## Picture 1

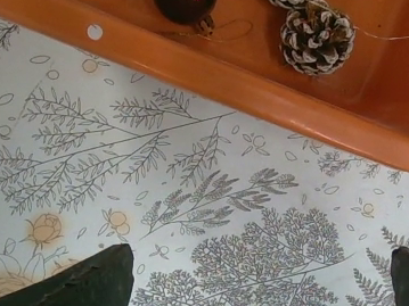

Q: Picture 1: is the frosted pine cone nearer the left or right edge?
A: right
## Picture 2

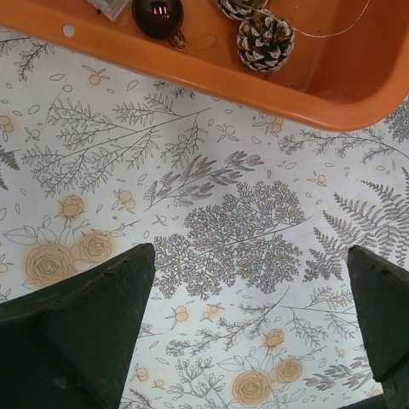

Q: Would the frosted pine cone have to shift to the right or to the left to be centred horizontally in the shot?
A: left
